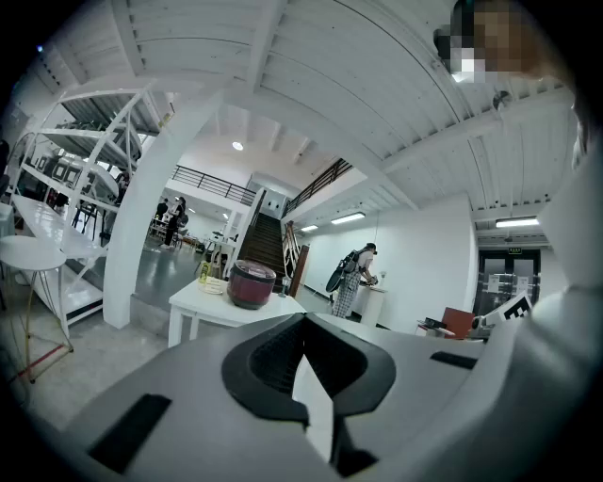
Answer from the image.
Query: Give the pixel coordinates of the cooker. If it isn't there, say "unknown".
Result: (252, 283)
Query: Is it the spot at pixel (221, 138) or the spot at pixel (331, 120) that's farther from the camera? Reply in plain English.
Result: Farther: the spot at pixel (221, 138)
